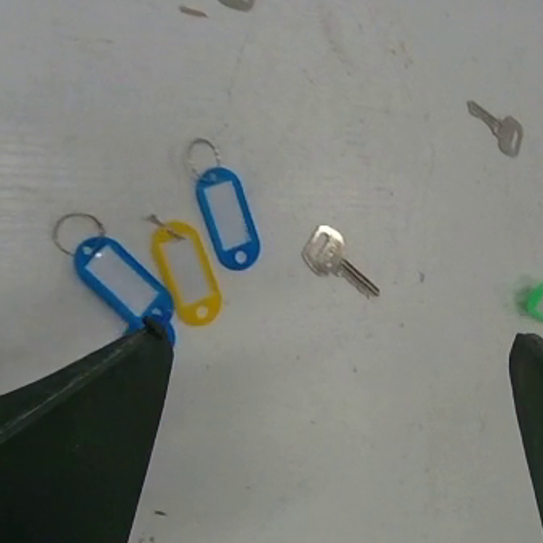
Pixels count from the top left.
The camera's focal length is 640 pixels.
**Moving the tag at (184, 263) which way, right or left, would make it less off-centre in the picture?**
right

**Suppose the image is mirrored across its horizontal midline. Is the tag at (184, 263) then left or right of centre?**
left

